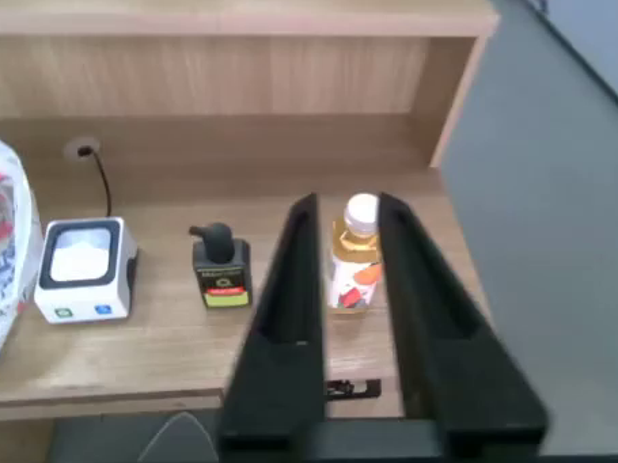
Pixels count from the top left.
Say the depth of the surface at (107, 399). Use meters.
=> 0.52 m.
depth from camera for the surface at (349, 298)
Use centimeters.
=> 54 cm.
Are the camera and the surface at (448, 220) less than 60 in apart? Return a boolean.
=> True
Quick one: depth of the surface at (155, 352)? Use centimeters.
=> 54 cm.
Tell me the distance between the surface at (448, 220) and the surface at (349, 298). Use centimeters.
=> 25 cm.
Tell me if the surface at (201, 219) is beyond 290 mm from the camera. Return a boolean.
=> True
